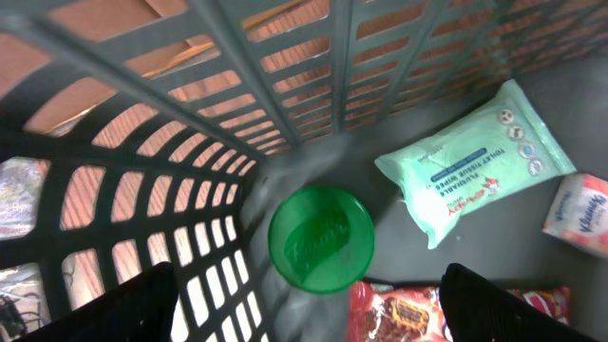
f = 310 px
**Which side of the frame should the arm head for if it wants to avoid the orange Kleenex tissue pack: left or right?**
left

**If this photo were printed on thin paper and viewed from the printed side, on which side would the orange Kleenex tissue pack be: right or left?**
right

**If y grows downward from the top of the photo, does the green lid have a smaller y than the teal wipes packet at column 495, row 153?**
no

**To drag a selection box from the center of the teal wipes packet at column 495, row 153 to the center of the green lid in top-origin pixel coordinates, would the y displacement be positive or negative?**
positive

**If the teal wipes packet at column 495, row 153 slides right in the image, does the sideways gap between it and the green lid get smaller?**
no

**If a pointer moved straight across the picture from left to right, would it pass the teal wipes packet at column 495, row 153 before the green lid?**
no

